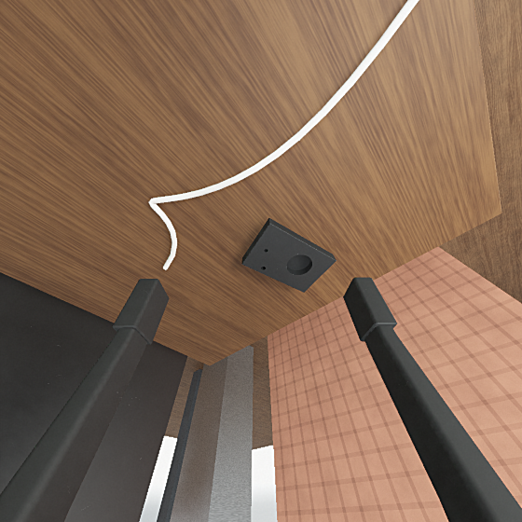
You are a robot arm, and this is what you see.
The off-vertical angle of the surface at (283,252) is 90°.
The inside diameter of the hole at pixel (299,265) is 1.4in.
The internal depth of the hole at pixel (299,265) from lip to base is 0.4in.
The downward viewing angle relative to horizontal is 54°.
